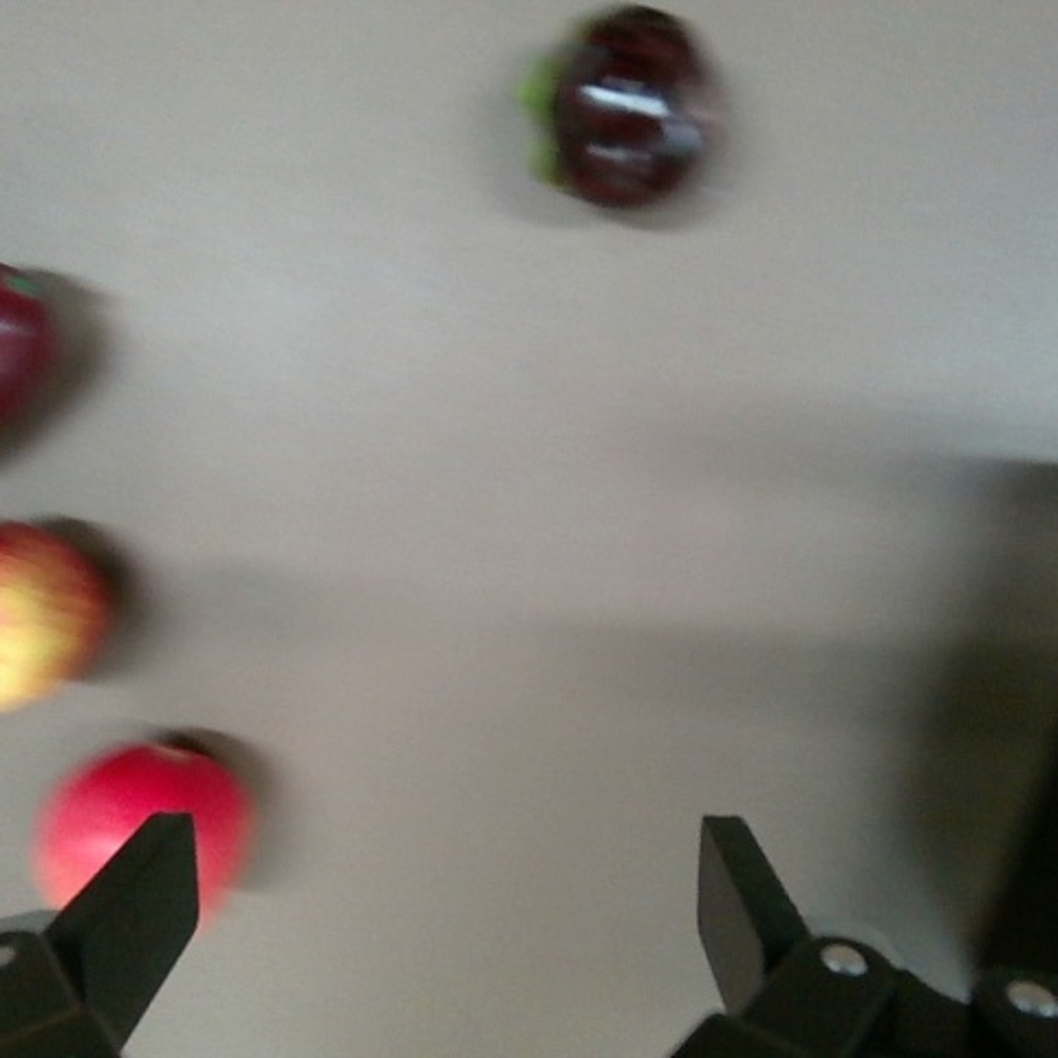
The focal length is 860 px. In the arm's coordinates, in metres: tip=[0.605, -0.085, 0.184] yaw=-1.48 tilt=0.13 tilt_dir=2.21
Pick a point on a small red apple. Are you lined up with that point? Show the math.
Small red apple: at (100, 805)
Spot straight below the gripper: (527, 618)
Gap right in the image ~ -0.160 m
Gap up in the image ~ -0.062 m
Image right, in the arm's axes = (cos(yaw), sin(yaw)) = (cos(-1.48), sin(-1.48)) = (0.091, -0.996)
Image up, in the arm's axes = (-sin(yaw), cos(yaw)) = (0.996, 0.091)
Move = gap right * image right + gap up * image up = -0.160 * (0.091, -0.996) + (-0.062) * (0.996, 0.091) = (-0.076, 0.154) m
Target = tip + move = (0.605, -0.085) + (-0.076, 0.154) = (0.529, 0.069) m
Length of the move = sqrt((-0.076)**2 + 0.154**2) = 0.172 m
Lined up (within 0.02 m)? 0.172 >= 0.02, so no
